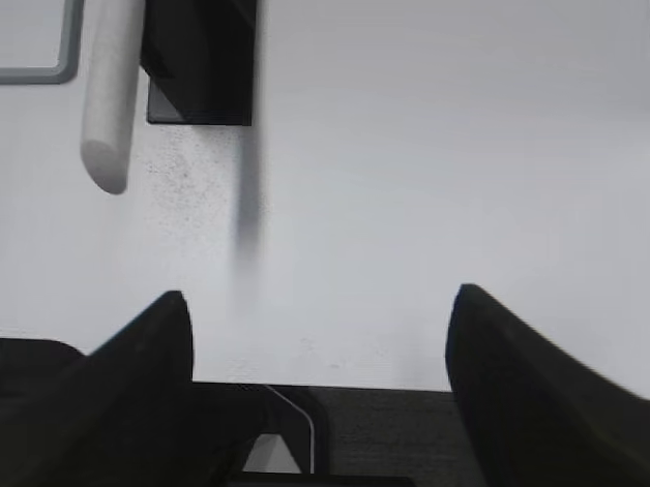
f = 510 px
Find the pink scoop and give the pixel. No pink scoop in this image.
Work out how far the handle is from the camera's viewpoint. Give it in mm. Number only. 233
